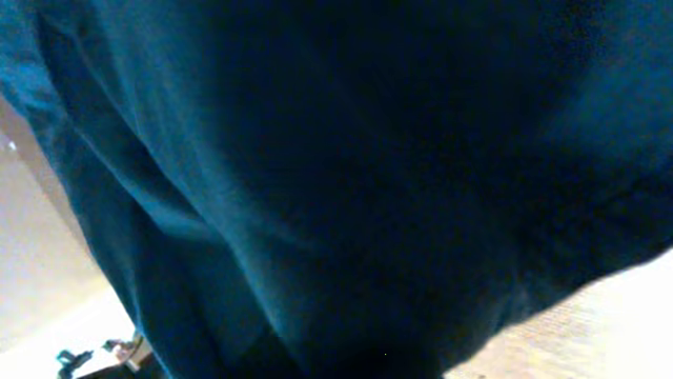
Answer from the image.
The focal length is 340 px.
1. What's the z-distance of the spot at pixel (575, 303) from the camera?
Somewhere near 13.8 cm.
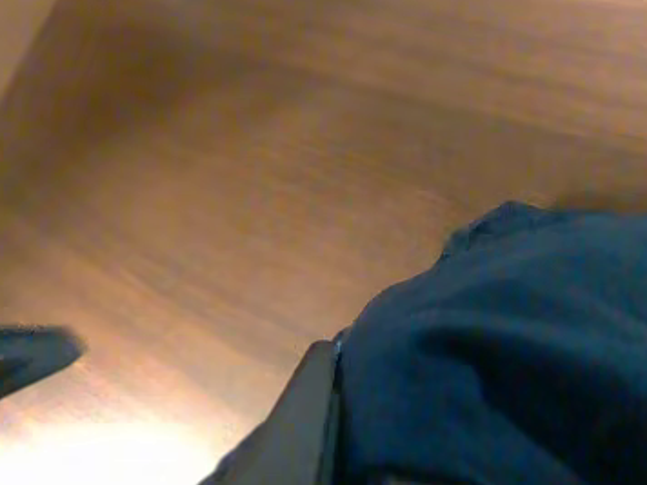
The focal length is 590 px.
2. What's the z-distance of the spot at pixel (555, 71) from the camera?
Somewhere near 48.4 cm.
